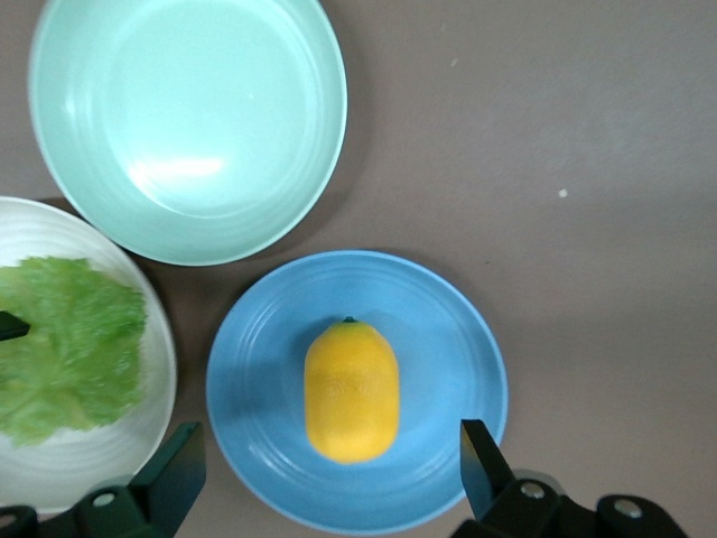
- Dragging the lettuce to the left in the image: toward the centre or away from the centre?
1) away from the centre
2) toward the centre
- 1
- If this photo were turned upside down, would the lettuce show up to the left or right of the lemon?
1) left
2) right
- 2
